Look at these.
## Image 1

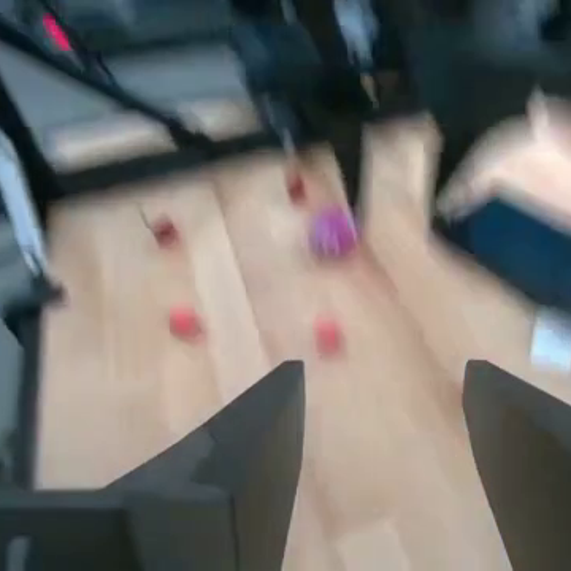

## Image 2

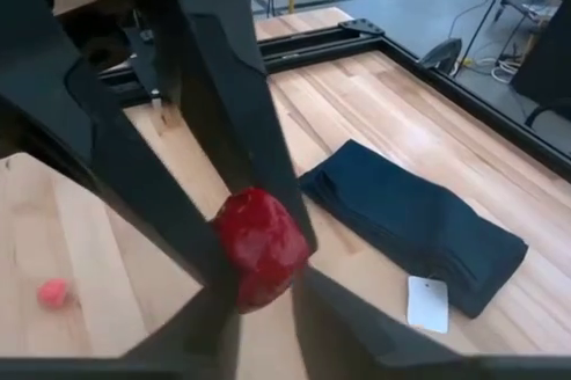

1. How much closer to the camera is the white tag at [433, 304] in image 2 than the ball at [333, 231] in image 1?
187 millimeters.
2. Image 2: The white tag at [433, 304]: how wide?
39 millimeters.
